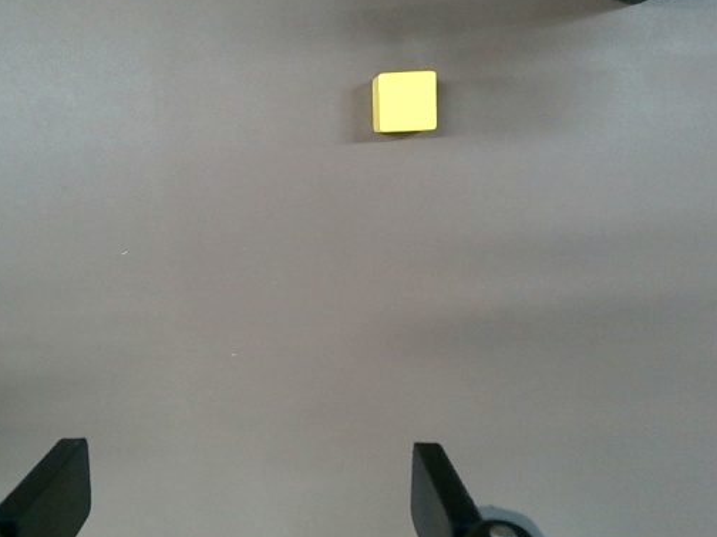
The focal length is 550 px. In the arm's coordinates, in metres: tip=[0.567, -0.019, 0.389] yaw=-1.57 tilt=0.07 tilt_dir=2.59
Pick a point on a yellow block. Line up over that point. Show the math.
Yellow block: pixel (404, 94)
Spot straight below the gripper: (291, 247)
Offset right in the image ≈ 0.099 m
Offset up in the image ≈ 0.141 m
Image right, in the arm's axes = (cos(yaw), sin(yaw)) = (cos(-1.57), sin(-1.57)) = (0.001, -1.000)
Image up, in the arm's axes = (-sin(yaw), cos(yaw)) = (1.000, 0.001)
Move = offset right · image right + offset up · image up = 0.099 · (0.001, -1.000) + 0.141 · (1.000, 0.001) = (0.141, -0.099) m
New position = tip + move = (0.567, -0.019) + (0.141, -0.099) = (0.708, -0.118) m
Length of the move = √(0.141² + (-0.099)²) = 0.172 m
Already lined up (within 0.02 m)? 0.172 ≥ 0.02, so no
